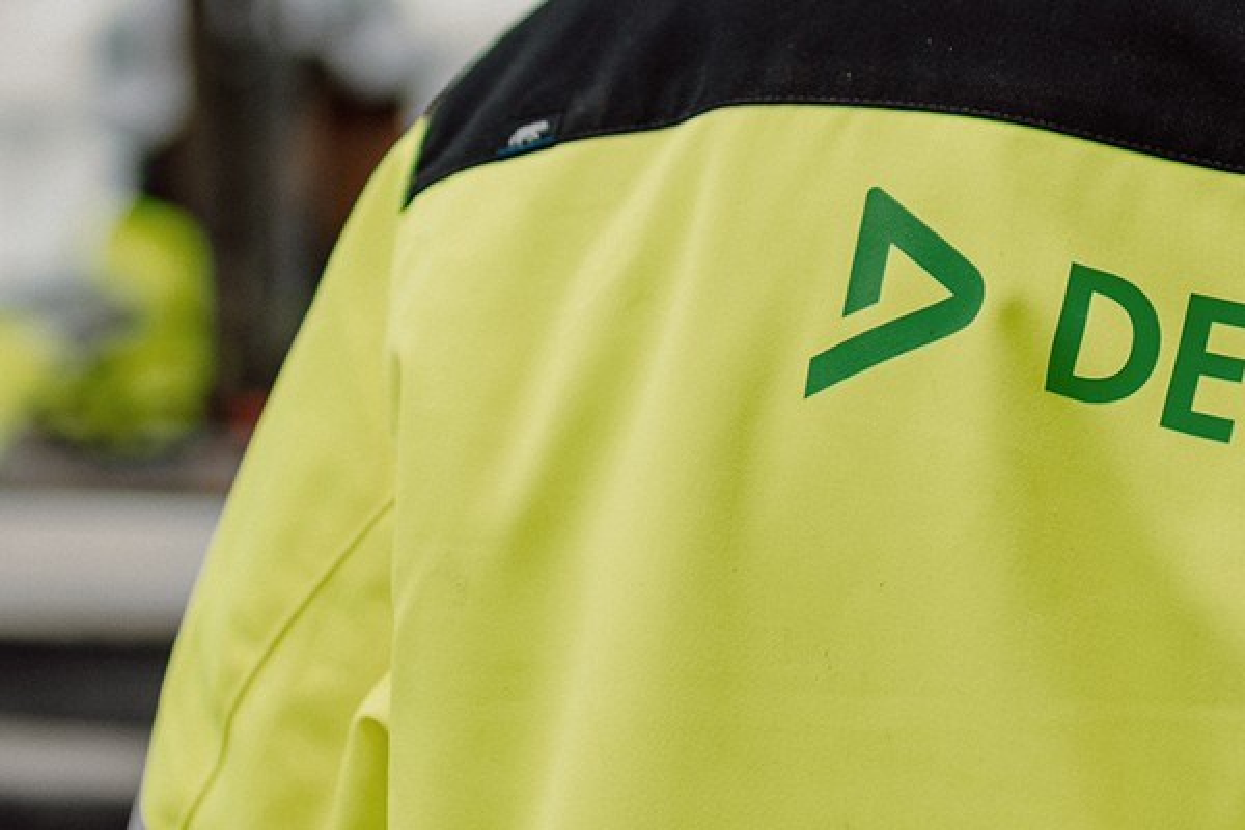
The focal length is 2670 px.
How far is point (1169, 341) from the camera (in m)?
1.08
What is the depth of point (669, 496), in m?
1.11
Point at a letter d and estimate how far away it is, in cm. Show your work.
Position in the image: (1075, 339)
Edge pixels: (1090, 401), (1113, 274)
Size in pixels = √((1113 − 1090)² + (401 − 274)²) = 129 px
True size ≈ 5.2 cm
Depth = focal length × true size ÷ size in pixels = 2670 × 5.2 ÷ 129 = 107.6 cm
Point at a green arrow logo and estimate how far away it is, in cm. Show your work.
Position in the image: (868, 293)
Edge pixels: (808, 397), (932, 231)
Size in pixels = √((932 − 808)² + (397 − 231)²) = 207 px
True size ≈ 8.6 cm
Depth = focal length × true size ÷ size in pixels = 2670 × 8.6 ÷ 207 = 110.9 cm
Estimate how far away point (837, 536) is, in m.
1.10
